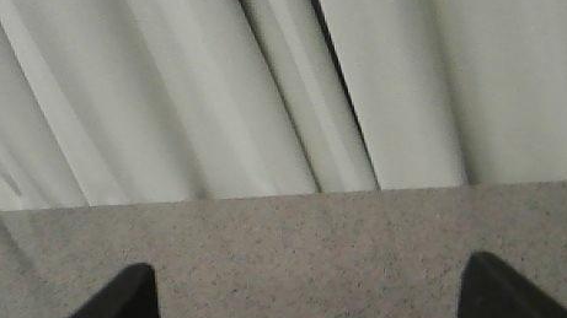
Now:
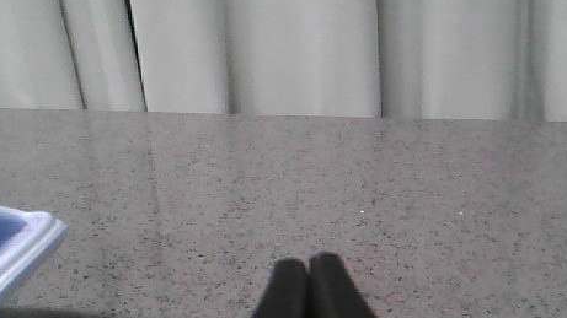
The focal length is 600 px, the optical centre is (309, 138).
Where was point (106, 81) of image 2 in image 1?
[335, 164]
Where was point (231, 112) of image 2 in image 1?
[470, 182]
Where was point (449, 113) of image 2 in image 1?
out of view
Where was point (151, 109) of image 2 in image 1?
[384, 186]
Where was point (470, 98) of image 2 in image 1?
out of view
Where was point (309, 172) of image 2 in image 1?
out of view
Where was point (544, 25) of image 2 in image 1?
out of view
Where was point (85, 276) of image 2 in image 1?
out of view
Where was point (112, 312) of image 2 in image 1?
out of view
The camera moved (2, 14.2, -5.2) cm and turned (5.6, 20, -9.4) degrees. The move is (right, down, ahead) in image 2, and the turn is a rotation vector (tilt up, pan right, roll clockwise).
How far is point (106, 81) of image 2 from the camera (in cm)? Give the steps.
In image 1: (335, 164)
Lens distortion: small
Without the rotation = (335, 164) rotated by (-5.6, -20, 9.4) degrees = (110, 212)
Shift in y = 212 - 81 = 131 px
Pixels from centre = 212 - 138 = 74 px
Depth = (focal length · move down - pixels from centre · move ahead) / shift = (600 · 14.2 - 74 · (-5.2)) / 131 = (8520 - (-384.8)) / 131 = 8904.8 / 131 = 68.0 cm
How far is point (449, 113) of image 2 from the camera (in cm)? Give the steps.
In image 1: out of view, so can't triangulate
Depth ≈ 63.6 cm
